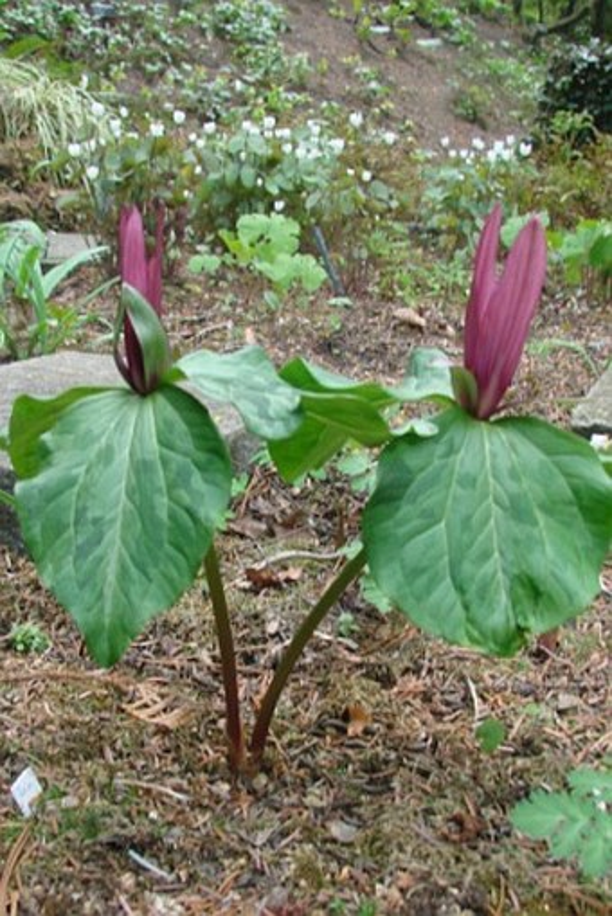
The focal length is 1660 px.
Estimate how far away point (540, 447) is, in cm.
75.4
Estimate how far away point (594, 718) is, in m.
0.970
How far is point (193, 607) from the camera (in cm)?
106.3
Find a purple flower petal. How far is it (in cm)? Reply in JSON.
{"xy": [501, 310], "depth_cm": 75.2}
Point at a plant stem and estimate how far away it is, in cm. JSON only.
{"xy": [225, 663], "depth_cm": 85.3}
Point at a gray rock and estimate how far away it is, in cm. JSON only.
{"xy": [65, 245], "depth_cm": 196.9}
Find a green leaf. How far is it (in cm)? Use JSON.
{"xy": [123, 506], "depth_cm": 72.8}
